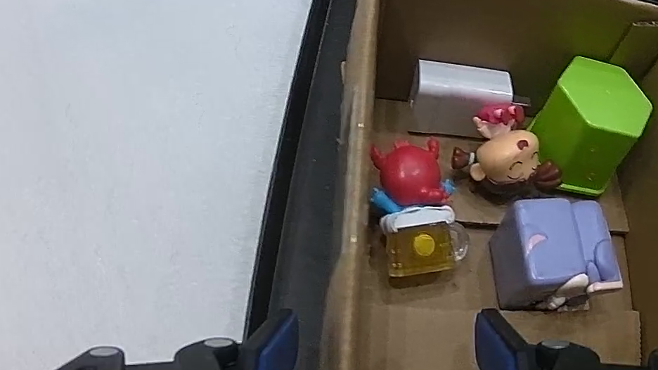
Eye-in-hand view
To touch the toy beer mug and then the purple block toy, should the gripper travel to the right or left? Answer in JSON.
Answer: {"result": "right"}
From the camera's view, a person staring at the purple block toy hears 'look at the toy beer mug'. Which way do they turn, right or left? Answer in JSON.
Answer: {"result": "left"}
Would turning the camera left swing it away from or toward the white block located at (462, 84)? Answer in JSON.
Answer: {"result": "away from"}
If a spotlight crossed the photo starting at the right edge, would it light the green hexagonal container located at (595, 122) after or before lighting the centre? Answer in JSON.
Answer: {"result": "before"}
